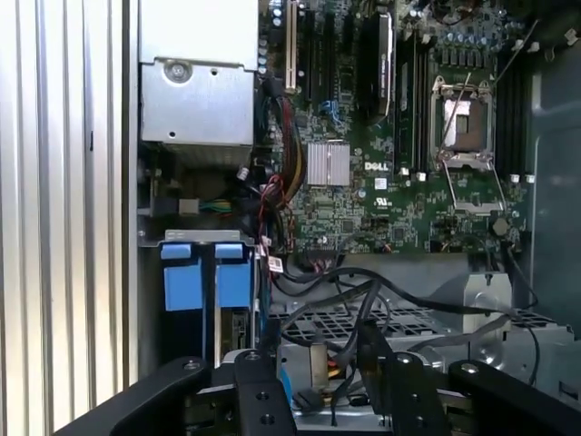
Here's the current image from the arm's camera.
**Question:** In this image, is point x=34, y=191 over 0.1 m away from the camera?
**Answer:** Yes.

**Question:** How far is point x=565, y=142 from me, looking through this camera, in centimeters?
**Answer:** 38.1 cm.

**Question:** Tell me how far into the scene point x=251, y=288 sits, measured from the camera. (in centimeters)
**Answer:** 22.5 cm.

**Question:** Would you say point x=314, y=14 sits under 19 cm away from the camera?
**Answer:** No.

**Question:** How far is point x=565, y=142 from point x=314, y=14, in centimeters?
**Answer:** 29.7 cm.

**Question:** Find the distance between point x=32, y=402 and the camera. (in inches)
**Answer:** 13.2 in.

